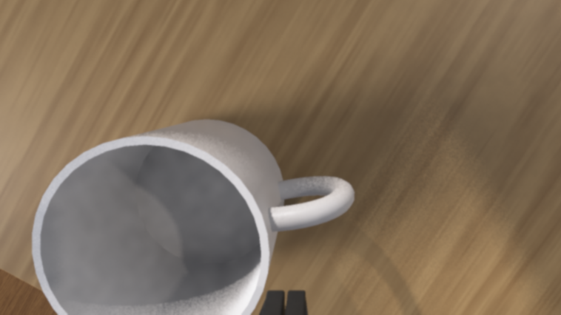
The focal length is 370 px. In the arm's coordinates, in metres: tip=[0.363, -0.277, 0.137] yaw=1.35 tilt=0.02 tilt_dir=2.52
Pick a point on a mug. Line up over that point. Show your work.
Mug: pixel (171, 222)
Where the gripper would land: (296, 214)
Offset right in the picture ≈ -0.073 m
Offset up in the picture ≈ -0.003 m
Picture right, in the arm's axes = (cos(yaw), sin(yaw)) = (cos(1.35), sin(1.35)) = (0.219, 0.976)
Picture up, in the arm's axes = (-sin(yaw), cos(yaw)) = (-0.976, 0.219)
Move = offset right × picture right + offset up × picture up = -0.073 × (0.219, 0.976) + (-0.003) × (-0.976, 0.219) = (-0.013, -0.072) m
Goal = tip + move = (0.363, -0.277) + (-0.013, -0.072) = (0.350, -0.349) m
Distance to move = √((-0.013)² + (-0.072)²) = 0.073 m
Lined up before the move (within 0.02 m)? 0.073 ≥ 0.02, so no
